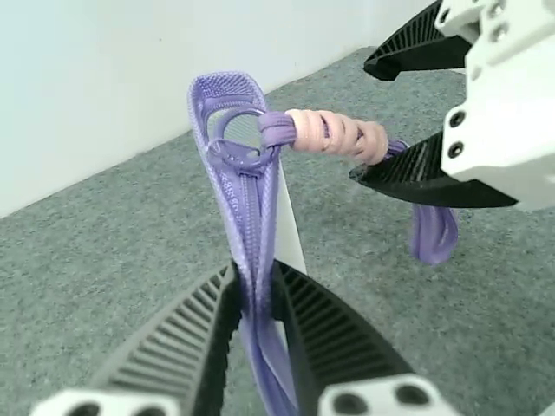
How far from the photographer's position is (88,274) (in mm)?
381

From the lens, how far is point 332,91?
0.63 m

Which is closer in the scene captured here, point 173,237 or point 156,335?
point 156,335

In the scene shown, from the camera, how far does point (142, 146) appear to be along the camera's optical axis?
534mm

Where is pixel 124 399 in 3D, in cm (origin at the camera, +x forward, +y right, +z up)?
(7.3, -2.8, -3.6)

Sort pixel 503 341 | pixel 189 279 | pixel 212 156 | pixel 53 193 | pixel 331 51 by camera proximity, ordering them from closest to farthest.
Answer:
pixel 212 156
pixel 503 341
pixel 189 279
pixel 53 193
pixel 331 51

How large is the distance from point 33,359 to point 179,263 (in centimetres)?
13.9

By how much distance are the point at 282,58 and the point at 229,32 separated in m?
0.12

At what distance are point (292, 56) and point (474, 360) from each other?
516mm

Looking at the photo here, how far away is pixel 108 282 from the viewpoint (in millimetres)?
372

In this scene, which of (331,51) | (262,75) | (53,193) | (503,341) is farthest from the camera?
(331,51)

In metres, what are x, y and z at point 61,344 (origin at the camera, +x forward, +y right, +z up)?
(0.327, -0.179, -0.113)

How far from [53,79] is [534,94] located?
0.46m

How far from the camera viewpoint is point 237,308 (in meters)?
0.12

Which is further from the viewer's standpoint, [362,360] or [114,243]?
[114,243]

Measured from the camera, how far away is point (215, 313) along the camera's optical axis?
4.04 inches

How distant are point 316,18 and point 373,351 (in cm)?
64.9

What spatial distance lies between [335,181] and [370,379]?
39.1 centimetres

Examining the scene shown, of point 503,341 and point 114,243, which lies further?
point 114,243

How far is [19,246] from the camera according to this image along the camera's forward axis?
416 millimetres

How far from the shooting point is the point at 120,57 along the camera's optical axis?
0.46m

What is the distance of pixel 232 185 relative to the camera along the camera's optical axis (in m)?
0.14

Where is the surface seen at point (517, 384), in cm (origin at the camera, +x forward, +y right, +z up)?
(27.9, 17.2, -12.5)
